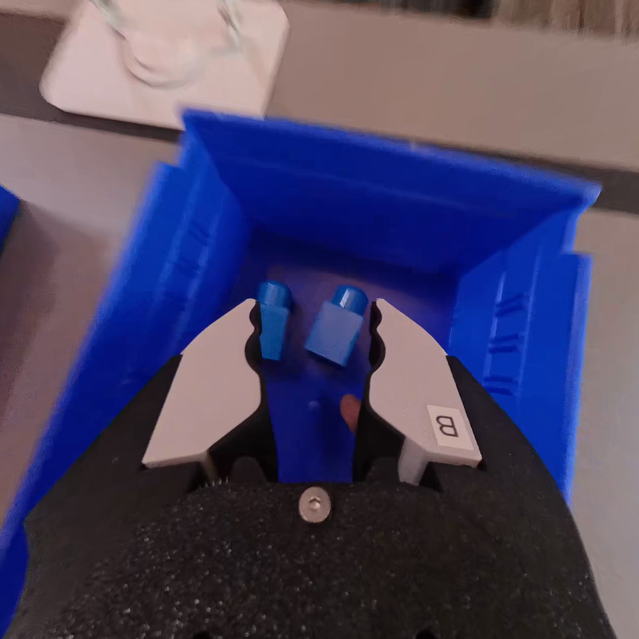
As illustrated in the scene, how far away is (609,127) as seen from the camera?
24.7cm

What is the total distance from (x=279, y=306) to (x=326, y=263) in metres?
0.06

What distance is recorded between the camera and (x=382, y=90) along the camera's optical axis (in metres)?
0.26

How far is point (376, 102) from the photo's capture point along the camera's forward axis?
261 mm

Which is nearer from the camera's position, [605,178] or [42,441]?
[42,441]

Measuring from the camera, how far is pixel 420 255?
0.678 feet

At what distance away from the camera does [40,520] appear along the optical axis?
5.6cm

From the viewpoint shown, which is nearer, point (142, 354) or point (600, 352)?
point (142, 354)

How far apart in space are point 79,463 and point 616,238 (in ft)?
1.19

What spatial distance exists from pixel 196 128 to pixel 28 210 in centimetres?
23.0

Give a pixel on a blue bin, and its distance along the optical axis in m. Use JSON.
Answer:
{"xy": [345, 193], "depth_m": 0.168}

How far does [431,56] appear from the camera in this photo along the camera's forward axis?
269mm

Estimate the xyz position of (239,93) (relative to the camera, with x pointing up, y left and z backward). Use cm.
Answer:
(22.4, 7.9, -26.5)

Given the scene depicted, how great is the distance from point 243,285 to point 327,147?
5.03 inches

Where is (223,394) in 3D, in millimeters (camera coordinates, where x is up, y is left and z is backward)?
(-21, 27, -76)

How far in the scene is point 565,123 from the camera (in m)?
0.25

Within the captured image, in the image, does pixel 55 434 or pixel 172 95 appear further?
pixel 172 95

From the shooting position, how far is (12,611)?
0.370ft
